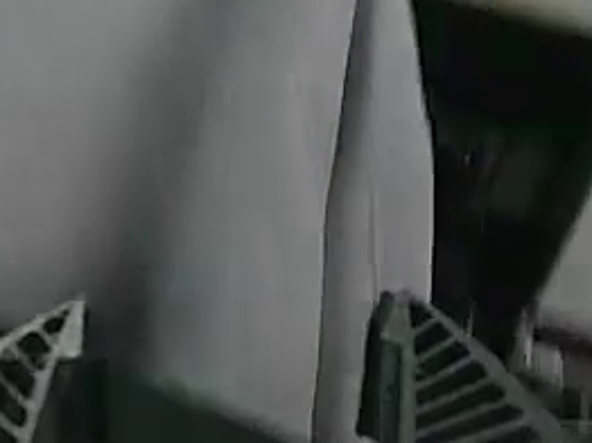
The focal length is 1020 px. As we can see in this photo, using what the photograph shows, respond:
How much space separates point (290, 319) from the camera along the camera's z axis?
0.569 meters

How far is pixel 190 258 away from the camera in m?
0.583

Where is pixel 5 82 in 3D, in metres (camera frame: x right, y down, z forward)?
(-0.159, -0.076, 0.548)

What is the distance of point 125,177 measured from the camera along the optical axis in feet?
1.887

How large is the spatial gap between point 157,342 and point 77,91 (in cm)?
16.0

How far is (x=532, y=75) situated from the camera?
151.4 cm

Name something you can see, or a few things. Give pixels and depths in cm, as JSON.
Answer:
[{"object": "grey cloth", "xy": [41, 66], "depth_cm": 54.4}]

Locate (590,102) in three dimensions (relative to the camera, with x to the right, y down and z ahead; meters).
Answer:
(0.411, -0.168, 1.486)

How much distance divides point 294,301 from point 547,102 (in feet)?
3.422

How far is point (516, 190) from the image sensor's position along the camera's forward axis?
1600 millimetres

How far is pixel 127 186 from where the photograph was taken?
22.75 inches

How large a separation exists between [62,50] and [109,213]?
10.0 centimetres

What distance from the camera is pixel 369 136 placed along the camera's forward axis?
554 mm

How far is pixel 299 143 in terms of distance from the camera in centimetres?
54.6

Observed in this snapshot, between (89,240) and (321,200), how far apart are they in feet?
0.455
